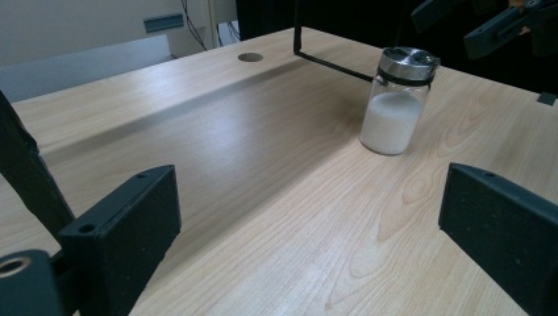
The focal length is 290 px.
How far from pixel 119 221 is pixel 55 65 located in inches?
89.77

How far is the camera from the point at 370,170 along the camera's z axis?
0.320 meters

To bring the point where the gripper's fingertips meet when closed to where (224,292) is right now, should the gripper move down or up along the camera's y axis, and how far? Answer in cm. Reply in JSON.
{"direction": "down", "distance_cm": 9.2}

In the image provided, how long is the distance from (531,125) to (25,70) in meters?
2.320

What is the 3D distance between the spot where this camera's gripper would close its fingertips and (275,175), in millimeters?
197

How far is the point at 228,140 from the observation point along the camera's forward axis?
35.8cm

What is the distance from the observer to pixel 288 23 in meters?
1.464

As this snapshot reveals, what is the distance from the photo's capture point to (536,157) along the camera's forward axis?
35.0 cm

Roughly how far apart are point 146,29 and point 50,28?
430 millimetres

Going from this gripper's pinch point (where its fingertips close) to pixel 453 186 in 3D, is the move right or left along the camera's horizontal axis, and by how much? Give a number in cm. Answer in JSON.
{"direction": "right", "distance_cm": 4.8}

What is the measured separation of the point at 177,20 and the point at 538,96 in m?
1.706

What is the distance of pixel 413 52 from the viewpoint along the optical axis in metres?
0.303

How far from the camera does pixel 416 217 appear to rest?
10.64 inches

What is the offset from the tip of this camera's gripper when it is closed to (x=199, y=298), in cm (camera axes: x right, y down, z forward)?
(-6.7, 9.4, 9.3)

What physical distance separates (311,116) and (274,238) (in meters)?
0.211

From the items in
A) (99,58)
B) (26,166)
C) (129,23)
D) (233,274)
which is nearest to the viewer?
(26,166)

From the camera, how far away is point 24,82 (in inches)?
67.41

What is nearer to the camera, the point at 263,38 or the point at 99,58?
the point at 263,38

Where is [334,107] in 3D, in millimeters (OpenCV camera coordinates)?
(84, -76, 429)

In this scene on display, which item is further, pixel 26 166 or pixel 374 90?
pixel 374 90

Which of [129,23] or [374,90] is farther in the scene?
[129,23]

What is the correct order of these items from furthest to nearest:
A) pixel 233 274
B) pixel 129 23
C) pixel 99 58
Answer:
pixel 99 58 > pixel 129 23 > pixel 233 274

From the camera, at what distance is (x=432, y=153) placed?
13.77 inches

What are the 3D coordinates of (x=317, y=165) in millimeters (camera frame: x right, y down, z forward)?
(44, 8, 326)

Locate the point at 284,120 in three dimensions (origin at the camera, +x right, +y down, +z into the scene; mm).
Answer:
(8, -52, 396)

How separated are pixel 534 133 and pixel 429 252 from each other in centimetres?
29.2

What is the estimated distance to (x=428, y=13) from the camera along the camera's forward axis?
0.313m
